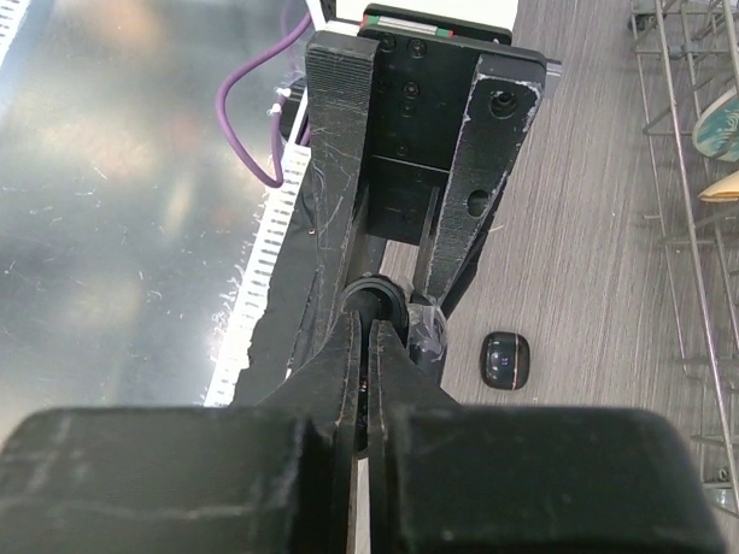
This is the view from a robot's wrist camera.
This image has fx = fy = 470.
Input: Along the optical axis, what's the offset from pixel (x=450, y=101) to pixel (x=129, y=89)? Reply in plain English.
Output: The difference in camera distance, pixel (x=129, y=89) minus pixel (x=450, y=101), is 35.4 centimetres.
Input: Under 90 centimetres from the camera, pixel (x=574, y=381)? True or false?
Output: true
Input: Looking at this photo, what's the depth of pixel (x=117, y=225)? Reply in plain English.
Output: The camera sees pixel (x=117, y=225) at a depth of 48.3 centimetres.
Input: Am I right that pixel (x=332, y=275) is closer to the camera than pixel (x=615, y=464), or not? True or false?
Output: false
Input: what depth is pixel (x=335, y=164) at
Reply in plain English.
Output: Seen from the camera, pixel (x=335, y=164) lies at a depth of 15.9 centimetres.
